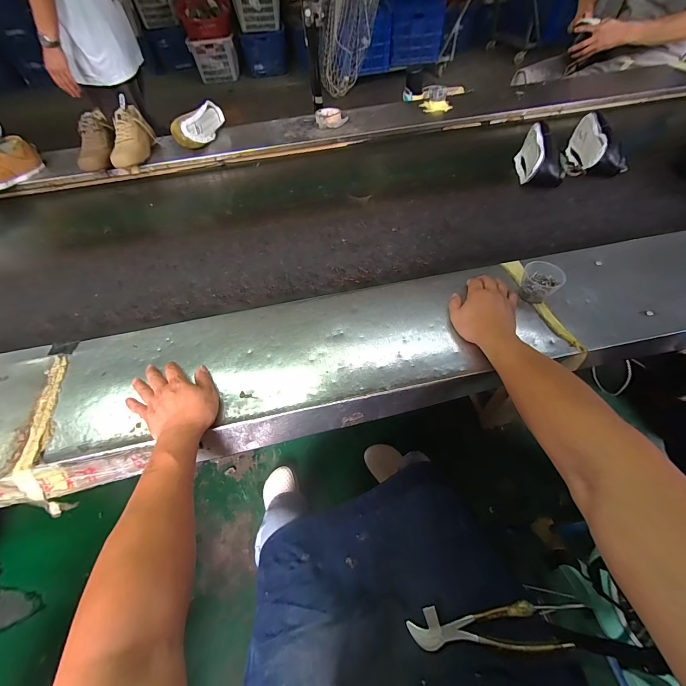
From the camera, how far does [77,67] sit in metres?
1.408

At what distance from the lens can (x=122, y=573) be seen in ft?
0.911

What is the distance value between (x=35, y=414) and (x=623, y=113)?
1928 mm

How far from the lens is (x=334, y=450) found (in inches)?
46.93

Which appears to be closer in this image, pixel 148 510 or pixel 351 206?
pixel 148 510

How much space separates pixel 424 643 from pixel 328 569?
0.160 metres

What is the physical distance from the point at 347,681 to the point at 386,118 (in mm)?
1381

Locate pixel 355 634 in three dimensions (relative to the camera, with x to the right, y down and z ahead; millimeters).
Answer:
(18, 404, 447)

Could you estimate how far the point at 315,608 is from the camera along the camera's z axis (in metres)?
0.464

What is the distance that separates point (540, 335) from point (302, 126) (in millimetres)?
1031

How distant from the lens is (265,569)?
0.509 metres

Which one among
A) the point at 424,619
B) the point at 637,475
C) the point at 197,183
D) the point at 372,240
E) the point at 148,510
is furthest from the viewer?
the point at 197,183

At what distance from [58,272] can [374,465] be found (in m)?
1.003

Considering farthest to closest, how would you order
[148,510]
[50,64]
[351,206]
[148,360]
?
[50,64] → [351,206] → [148,360] → [148,510]

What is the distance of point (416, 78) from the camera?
1285mm

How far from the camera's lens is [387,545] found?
54.2 centimetres

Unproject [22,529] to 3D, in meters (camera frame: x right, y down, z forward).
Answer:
(-0.994, 0.578, 1.001)

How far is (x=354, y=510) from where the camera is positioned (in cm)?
58.5

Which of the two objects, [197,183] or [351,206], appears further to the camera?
[197,183]

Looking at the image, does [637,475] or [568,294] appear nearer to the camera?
[637,475]

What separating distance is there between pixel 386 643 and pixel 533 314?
1.800ft

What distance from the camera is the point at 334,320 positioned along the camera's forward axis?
0.570 metres

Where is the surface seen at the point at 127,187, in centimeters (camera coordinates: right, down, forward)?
(-69.8, -50.3, 104.4)
